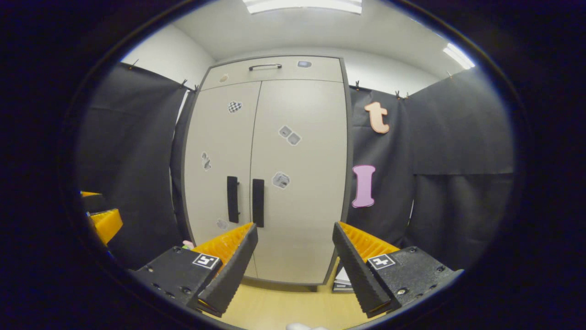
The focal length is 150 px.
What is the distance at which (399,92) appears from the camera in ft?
2.912

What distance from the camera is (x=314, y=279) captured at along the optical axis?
1.192 ft

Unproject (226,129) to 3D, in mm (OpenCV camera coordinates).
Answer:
(-195, -126, 379)

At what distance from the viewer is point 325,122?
359mm

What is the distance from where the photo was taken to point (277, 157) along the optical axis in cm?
36.8

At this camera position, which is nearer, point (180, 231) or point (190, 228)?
point (190, 228)

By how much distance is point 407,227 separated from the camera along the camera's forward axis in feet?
2.610

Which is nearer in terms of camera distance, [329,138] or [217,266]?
[217,266]

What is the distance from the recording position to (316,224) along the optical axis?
1.176 ft

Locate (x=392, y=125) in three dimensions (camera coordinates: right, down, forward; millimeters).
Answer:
(726, -356, 861)

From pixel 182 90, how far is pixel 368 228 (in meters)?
1.860

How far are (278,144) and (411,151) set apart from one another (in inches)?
40.57

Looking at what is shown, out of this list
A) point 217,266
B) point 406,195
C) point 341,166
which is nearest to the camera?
point 217,266

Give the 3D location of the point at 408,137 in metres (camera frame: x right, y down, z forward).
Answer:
(0.868, -0.268, 0.838)

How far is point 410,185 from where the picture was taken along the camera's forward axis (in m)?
0.815

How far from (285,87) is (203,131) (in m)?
0.296

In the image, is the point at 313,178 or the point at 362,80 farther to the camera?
the point at 362,80

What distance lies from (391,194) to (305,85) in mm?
925

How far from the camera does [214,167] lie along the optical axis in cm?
38.1

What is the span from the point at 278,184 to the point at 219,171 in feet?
0.578

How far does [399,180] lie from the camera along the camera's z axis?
83.4cm

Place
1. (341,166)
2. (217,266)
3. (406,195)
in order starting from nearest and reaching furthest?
(217,266) → (341,166) → (406,195)

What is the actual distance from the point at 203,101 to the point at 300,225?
542 millimetres
